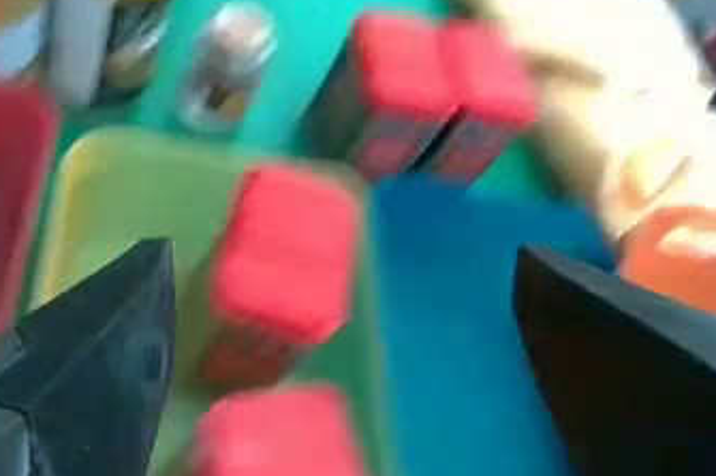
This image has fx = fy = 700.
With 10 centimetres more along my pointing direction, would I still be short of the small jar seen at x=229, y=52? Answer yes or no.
Yes.
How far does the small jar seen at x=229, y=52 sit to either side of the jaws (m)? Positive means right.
-0.039
